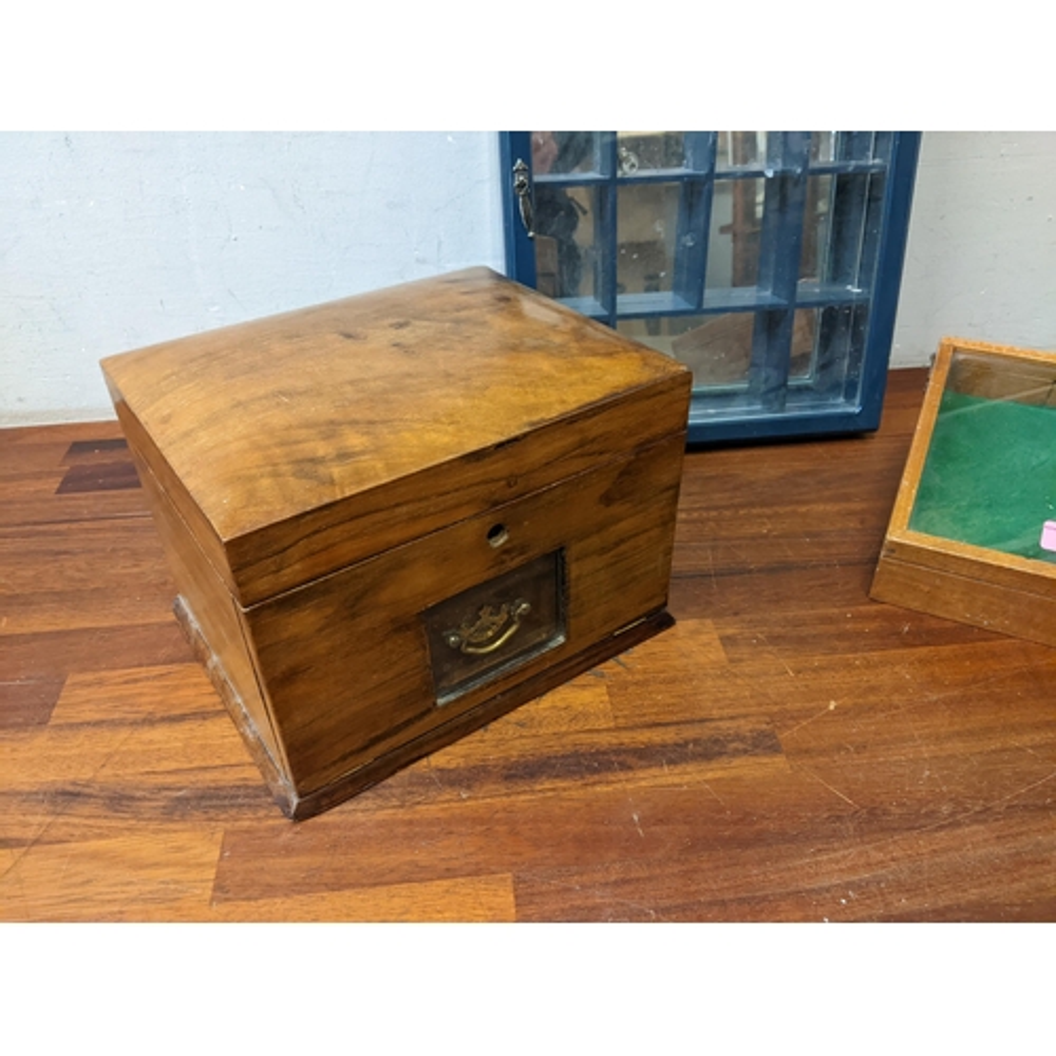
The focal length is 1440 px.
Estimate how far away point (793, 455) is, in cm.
110.4
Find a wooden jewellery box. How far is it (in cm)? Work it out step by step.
Position in the image: (406, 514)
Opposite edges: (178, 581), (685, 429)
Size in the image = sqrt((685 - 178)**2 + (581 - 429)**2) = 529 px
Real size ~ 29.2 cm
Depth = focal length * real size / size in the image = 1440 * 29.2 / 529 = 79.5 cm
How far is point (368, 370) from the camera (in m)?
0.810
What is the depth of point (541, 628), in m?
0.858
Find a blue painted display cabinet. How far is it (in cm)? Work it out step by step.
Position in the image: (725, 258)
Opposite edges: (505, 174), (890, 322)
Size in the image = sqrt((890 - 505)**2 + (322 - 174)**2) = 412 px
Real size ~ 30.1 cm
Depth = focal length * real size / size in the image = 1440 * 30.1 / 412 = 105.2 cm
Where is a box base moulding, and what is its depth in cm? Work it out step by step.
Position in the image: (419, 744)
Opposite edges: (246, 744), (672, 626)
Size in the image = sqrt((672 - 246)**2 + (744 - 626)**2) = 442 px
Real size ~ 25.7 cm
Depth = focal length * real size / size in the image = 1440 * 25.7 / 442 = 83.7 cm
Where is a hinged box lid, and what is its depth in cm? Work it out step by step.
Position in the image: (381, 421)
Opposite edges: (144, 459), (685, 370)
Size in the image = sqrt((685 - 144)**2 + (459 - 370)**2) = 548 px
Real size ~ 29.7 cm
Depth = focal length * real size / size in the image = 1440 * 29.7 / 548 = 78.0 cm
